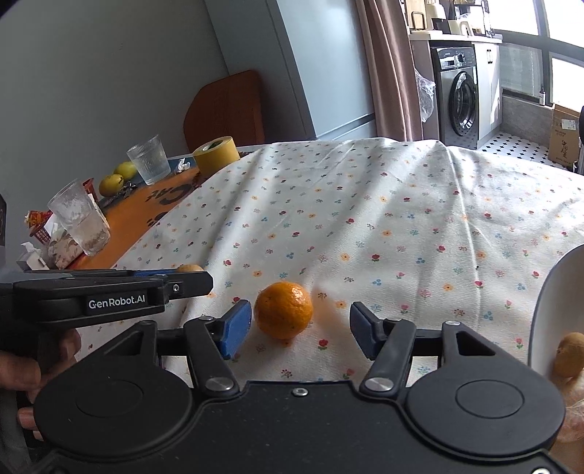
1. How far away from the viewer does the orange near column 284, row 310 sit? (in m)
0.166 m from the camera.
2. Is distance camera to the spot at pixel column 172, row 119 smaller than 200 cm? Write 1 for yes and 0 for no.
1
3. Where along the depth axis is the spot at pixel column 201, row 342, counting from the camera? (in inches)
Depth: 3.0 in.
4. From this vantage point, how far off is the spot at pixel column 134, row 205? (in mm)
The depth is 485 mm.
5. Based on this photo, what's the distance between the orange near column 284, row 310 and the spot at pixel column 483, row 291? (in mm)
Roughly 143 mm.
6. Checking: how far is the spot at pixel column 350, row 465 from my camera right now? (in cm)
Roughly 3.4 cm.
